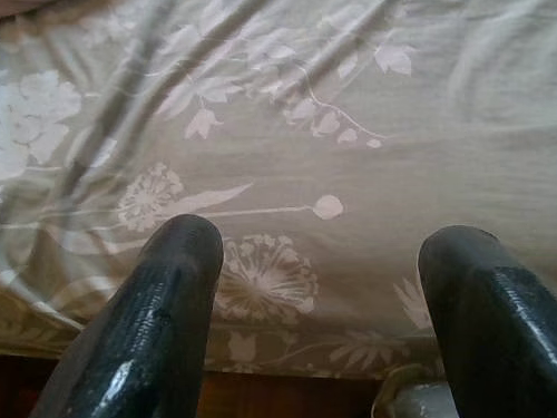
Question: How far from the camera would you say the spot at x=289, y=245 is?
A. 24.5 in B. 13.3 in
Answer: B. 13.3 in

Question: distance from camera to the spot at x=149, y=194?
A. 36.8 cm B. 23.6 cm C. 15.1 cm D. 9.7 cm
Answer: A. 36.8 cm

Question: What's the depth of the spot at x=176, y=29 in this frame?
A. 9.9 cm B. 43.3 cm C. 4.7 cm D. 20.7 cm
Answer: B. 43.3 cm

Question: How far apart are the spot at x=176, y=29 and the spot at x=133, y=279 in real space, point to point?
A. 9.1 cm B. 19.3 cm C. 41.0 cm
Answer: C. 41.0 cm

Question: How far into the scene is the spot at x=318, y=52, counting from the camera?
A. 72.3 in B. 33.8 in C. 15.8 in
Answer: C. 15.8 in

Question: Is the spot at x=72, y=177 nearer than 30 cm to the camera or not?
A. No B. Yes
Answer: A. No

